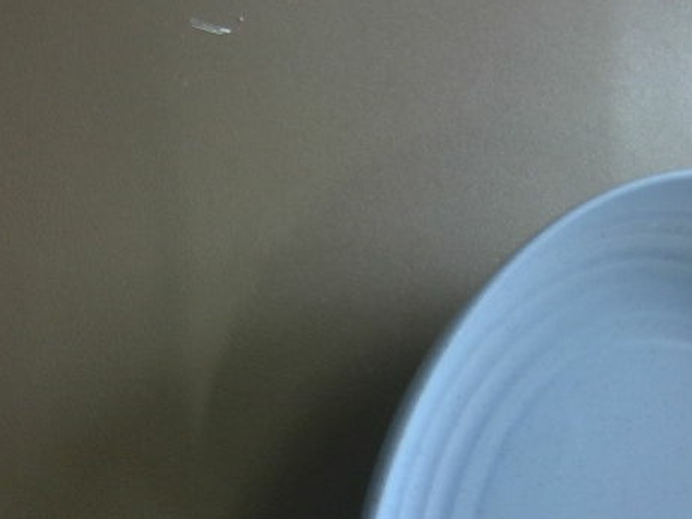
Query: Say whether the point at 486,232 is located less than 20 in from the camera that shot this. (Y/N)
Result: Y
Query: Say whether the point at 225,434 is located less than 5 in from the camera that shot this. (Y/N)
Result: N
Query: Say whether the point at 56,355 is located less than 3.6 in from the camera that shot this. (Y/N)
Result: N
Query: Say whether the point at 572,216 is located less than 10 in from the camera that shot this. (Y/N)
Result: Y
Query: Say whether the point at 83,142 is located less than 3 in from the camera that shot this. (Y/N)
Result: N
Query: Say whether the point at 211,90 is located less than 5.4 in from the camera that shot this. (Y/N)
Result: N
Query: Measure how far the point at 572,216 and the point at 83,142 are from each other.
Result: 4.8 in
